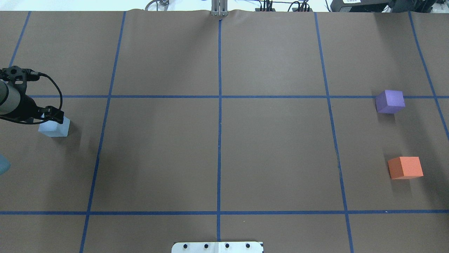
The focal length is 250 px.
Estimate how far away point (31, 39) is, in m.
0.980
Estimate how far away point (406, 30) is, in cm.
102.3
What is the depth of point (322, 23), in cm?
102.8
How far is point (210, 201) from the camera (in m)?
0.766
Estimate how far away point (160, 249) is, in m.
0.718
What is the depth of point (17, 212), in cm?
74.3
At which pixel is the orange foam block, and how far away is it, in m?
(400, 168), 0.767 m
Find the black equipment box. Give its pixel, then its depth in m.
(380, 6), 1.154 m
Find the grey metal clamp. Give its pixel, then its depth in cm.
(165, 3), 118.5 cm
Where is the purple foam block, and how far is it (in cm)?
(391, 102), 83.2 cm
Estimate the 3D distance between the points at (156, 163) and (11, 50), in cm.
74.3
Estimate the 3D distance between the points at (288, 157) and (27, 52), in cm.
106.0
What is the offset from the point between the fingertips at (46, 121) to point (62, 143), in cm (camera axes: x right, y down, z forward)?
0.9, 7.3, 6.1
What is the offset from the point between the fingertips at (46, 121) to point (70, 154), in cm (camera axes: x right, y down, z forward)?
4.1, 10.9, 5.3
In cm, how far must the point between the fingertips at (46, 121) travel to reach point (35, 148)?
13.3
